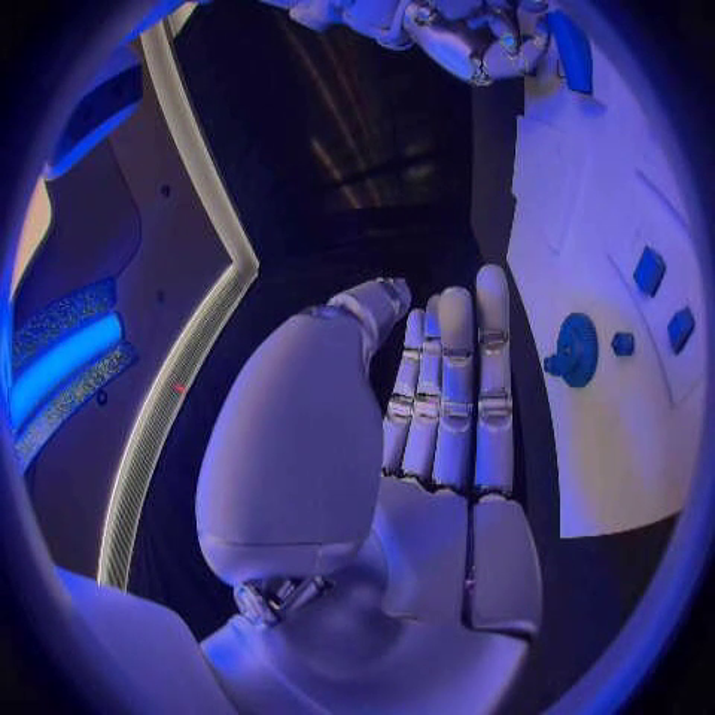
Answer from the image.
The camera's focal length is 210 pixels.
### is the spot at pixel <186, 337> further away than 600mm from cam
yep

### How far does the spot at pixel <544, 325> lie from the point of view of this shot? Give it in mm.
approx. 223mm

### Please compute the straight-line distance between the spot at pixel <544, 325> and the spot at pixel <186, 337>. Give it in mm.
approx. 1495mm

